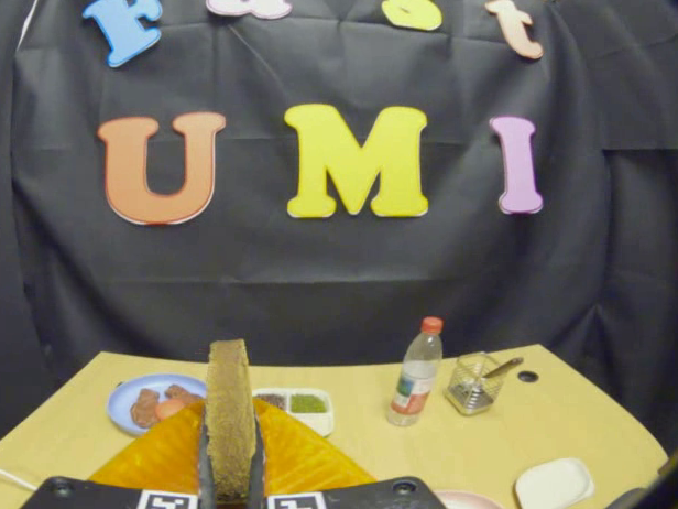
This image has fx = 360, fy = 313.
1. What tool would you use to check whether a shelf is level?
A spirit level.
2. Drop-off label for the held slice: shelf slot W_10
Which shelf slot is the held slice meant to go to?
Shelf slot W_10.
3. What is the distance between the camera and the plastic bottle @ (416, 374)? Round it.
roughly 54 cm
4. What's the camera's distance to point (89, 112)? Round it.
roughly 66 cm
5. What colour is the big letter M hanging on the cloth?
The letter M is yellow.
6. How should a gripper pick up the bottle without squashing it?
Close gently around the middle of its body and lift it straight up, keeping it upright.
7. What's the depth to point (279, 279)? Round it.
roughly 82 cm
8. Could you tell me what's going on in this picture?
A gripper holds a brown, bread-like slice over a table with food, dishes and a bottle, in front of a black cloth decorated with colourful letters.
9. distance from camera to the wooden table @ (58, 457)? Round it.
roughly 31 cm
